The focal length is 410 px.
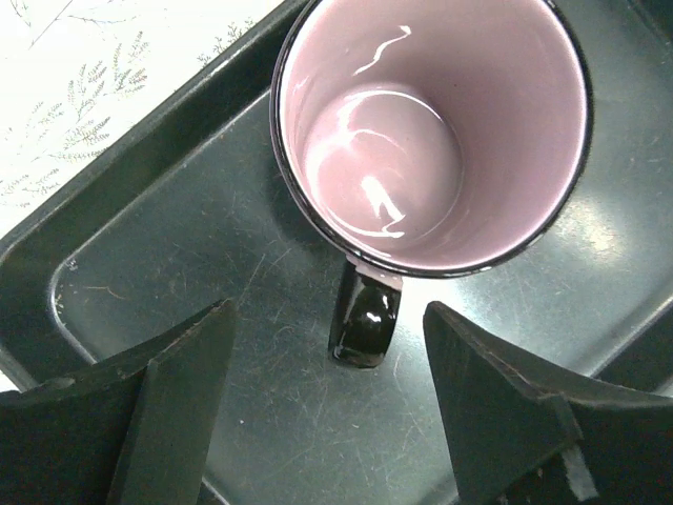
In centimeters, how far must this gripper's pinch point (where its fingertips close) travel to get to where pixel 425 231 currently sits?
5.8

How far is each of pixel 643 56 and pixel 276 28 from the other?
0.180m

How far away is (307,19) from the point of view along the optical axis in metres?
0.106

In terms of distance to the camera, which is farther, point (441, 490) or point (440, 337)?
point (441, 490)

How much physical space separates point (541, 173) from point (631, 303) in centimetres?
13.1

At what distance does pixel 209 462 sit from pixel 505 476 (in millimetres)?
154

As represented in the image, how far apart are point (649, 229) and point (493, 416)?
6.92 inches

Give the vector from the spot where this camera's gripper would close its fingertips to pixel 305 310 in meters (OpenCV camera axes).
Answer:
(-0.012, 0.006, 0.044)

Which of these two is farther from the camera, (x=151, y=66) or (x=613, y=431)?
(x=151, y=66)

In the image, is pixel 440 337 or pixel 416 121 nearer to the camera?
pixel 440 337

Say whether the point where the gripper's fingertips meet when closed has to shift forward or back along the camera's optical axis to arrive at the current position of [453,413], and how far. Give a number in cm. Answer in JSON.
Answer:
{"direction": "back", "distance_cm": 3.2}

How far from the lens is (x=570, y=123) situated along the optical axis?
0.371 ft

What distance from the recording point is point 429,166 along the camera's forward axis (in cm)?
17.8

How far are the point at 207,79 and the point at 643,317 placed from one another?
0.769 ft

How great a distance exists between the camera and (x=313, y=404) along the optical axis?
195 millimetres

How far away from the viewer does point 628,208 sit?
0.665ft

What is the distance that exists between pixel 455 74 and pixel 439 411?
0.495 feet

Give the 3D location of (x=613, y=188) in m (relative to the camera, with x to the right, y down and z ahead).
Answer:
(0.137, -0.035, 0.202)

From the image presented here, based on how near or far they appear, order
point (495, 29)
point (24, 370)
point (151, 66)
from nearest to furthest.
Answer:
point (495, 29) → point (24, 370) → point (151, 66)

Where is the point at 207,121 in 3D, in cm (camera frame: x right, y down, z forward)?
(-5.8, -6.1, 18.1)

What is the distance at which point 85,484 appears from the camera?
6.5 centimetres

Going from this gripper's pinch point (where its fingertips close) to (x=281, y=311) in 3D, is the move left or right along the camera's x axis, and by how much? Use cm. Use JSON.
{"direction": "left", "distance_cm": 2.3}

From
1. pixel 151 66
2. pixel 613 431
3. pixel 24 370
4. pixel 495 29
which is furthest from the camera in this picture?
pixel 151 66

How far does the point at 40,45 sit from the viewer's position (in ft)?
0.597

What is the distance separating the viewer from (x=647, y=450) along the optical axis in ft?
0.161

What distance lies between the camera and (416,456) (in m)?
0.199

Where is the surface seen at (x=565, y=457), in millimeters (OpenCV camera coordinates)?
(34, 30, 61)
